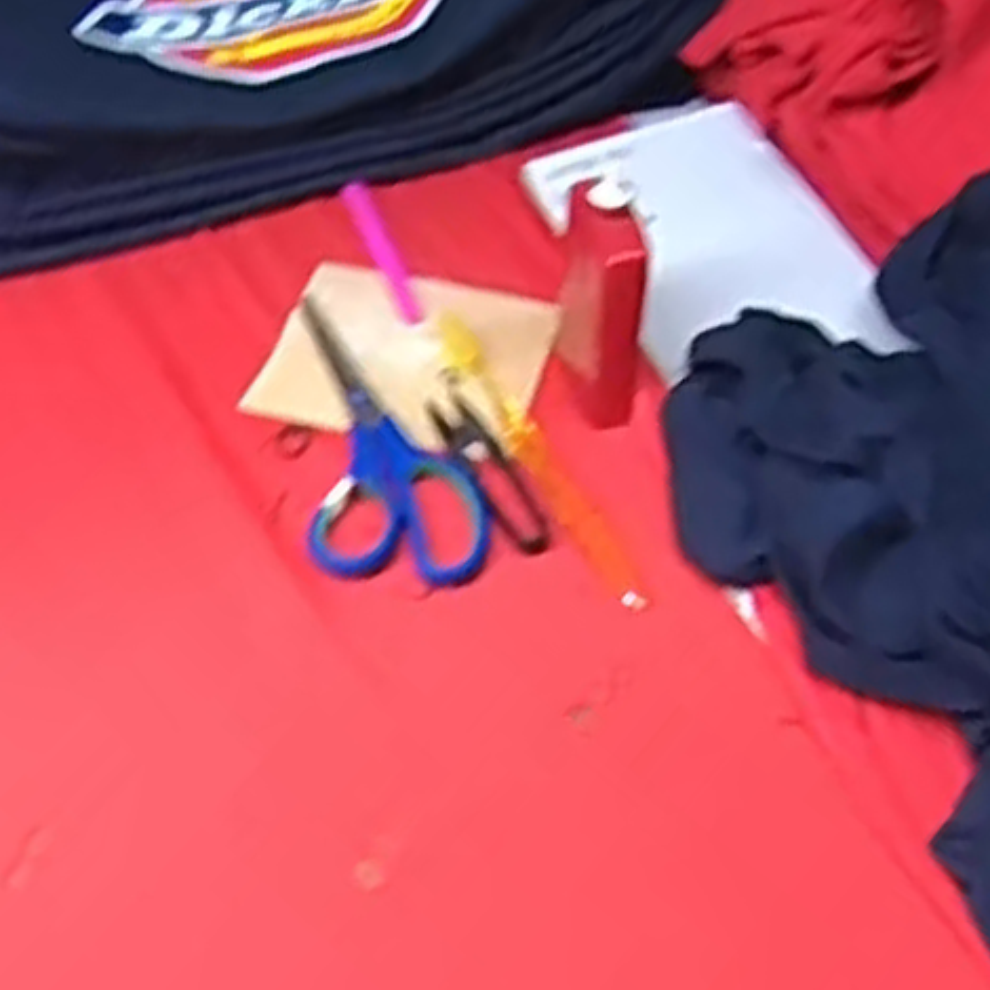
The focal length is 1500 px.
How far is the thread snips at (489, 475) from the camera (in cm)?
65.8
